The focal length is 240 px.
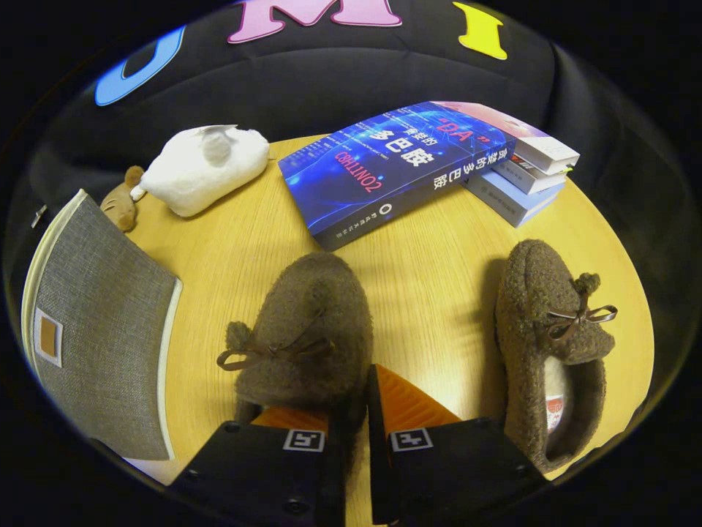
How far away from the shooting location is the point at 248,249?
10.12 inches

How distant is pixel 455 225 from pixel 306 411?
0.254 meters

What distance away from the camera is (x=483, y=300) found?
0.192 metres

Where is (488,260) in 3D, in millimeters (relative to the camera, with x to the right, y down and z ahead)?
(143, -5, 220)

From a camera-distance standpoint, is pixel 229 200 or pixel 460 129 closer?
pixel 460 129

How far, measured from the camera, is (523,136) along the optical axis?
0.741ft

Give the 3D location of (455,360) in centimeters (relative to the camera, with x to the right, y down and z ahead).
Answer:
(8.2, 8.7, 16.1)

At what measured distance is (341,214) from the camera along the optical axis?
21.2cm

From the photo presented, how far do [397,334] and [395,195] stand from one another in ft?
0.462

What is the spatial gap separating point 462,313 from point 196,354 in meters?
0.249

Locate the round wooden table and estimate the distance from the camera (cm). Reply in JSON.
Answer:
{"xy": [425, 285], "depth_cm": 20.9}

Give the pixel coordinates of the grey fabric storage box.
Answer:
[99, 329]

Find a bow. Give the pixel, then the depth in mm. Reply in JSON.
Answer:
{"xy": [304, 329], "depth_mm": 120}

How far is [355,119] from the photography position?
458 mm

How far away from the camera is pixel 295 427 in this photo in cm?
7.3

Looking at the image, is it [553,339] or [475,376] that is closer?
[553,339]

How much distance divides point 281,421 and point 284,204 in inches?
11.15

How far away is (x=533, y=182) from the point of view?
21.2 cm

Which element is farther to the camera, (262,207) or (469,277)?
(262,207)

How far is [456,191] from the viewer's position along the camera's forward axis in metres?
0.295
